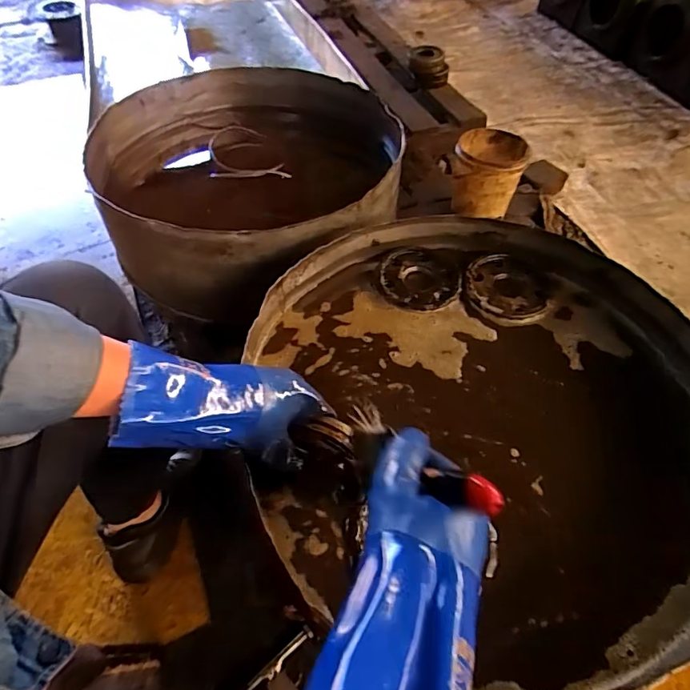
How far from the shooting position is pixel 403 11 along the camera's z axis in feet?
5.733

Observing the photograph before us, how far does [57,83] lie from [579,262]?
70.91 inches

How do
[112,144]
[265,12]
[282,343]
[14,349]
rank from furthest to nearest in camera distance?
1. [265,12]
2. [112,144]
3. [282,343]
4. [14,349]

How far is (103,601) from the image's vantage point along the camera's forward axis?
0.683 m

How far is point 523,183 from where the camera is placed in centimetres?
115.8

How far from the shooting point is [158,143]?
3.167ft

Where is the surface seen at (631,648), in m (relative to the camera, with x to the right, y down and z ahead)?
(0.248, 0.263, 0.413)

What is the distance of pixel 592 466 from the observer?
0.512 m

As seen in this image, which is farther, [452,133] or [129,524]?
[452,133]

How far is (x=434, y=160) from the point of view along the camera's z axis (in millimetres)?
1211

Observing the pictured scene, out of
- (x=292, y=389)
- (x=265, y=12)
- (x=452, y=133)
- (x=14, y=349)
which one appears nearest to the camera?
(x=14, y=349)

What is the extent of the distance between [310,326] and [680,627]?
1.579 ft

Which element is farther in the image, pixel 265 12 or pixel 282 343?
pixel 265 12

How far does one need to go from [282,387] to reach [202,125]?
29.99 inches

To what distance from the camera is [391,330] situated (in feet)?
2.035

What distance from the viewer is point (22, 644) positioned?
0.346 metres

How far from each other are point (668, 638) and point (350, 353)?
1.350 feet

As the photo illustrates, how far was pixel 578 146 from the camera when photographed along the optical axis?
1320 mm

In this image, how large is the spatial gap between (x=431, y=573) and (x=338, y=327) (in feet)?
1.245

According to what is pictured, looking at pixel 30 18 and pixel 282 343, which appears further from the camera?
pixel 30 18

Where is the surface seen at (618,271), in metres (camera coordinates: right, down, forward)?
(0.344, -0.092, 0.600)

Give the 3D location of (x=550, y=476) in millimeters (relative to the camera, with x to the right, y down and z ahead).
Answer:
(218, 140, 506)
